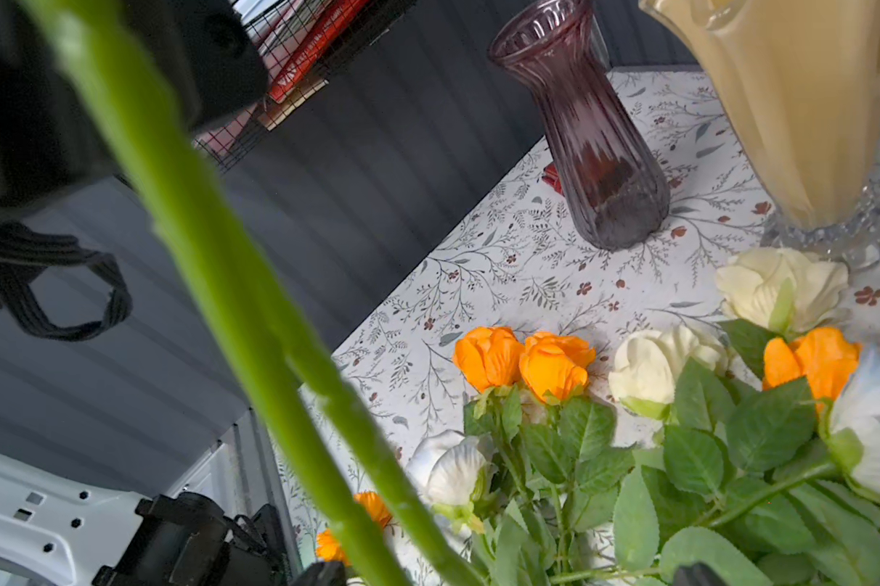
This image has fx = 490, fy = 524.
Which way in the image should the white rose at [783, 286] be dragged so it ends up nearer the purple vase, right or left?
left
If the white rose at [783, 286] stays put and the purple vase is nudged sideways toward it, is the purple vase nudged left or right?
right
